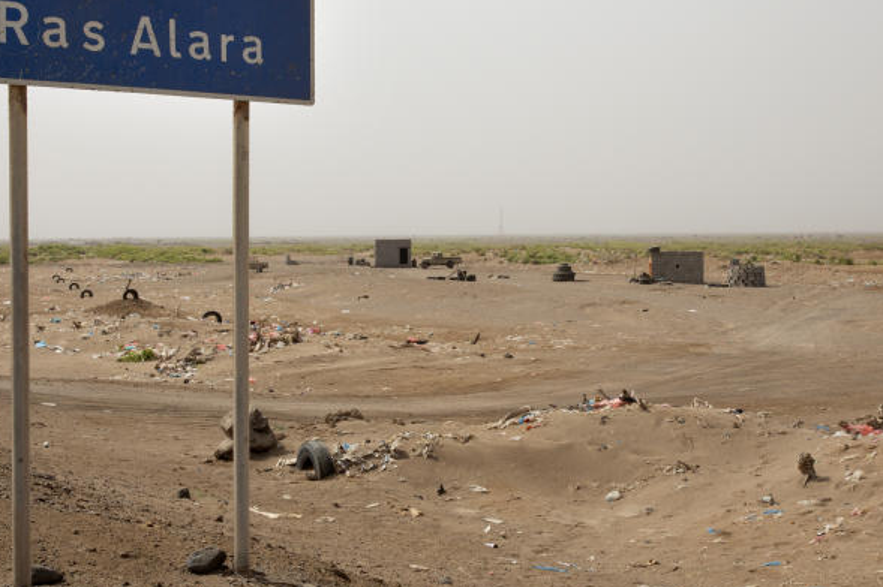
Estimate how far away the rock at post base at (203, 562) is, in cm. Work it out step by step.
Endpoints: (184, 564), (228, 557)
Physical span ≈ 22.8 cm
Apparent span = √((228 - 184)² + (564 - 557)²) = 45 px
Focal length ≈ 850 px
Distance = focal length · physical span / apparent span = 850 · 22.8 / 45 = 430.7 cm
